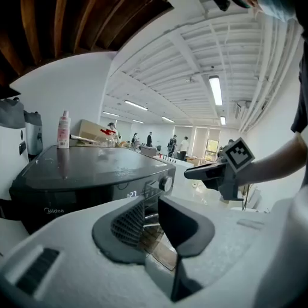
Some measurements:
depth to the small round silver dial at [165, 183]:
37.0cm
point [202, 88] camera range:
205.9cm
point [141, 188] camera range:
28.4cm
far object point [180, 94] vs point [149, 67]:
point [180, 94]
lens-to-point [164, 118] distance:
480.8cm
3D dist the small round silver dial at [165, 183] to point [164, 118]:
492.5cm
